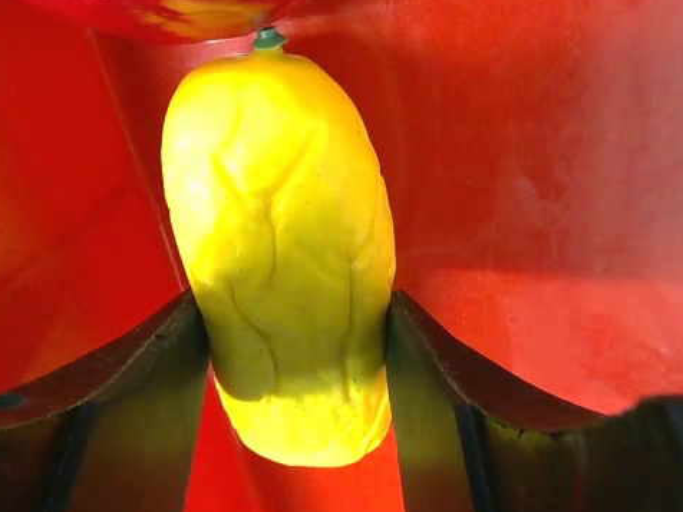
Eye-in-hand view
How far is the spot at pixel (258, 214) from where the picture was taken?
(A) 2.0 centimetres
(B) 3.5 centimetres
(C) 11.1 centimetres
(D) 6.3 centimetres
(C) 11.1 centimetres
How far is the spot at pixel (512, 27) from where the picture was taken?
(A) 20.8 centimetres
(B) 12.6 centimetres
(B) 12.6 centimetres
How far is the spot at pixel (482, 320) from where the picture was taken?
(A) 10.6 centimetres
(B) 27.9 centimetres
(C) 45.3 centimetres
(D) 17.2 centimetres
(D) 17.2 centimetres
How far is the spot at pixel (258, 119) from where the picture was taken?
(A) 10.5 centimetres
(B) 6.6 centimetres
(A) 10.5 centimetres
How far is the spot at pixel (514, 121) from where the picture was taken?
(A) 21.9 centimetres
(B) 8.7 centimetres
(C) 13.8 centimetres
(C) 13.8 centimetres
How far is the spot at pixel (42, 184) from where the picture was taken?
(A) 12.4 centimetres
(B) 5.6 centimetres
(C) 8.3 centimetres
(A) 12.4 centimetres
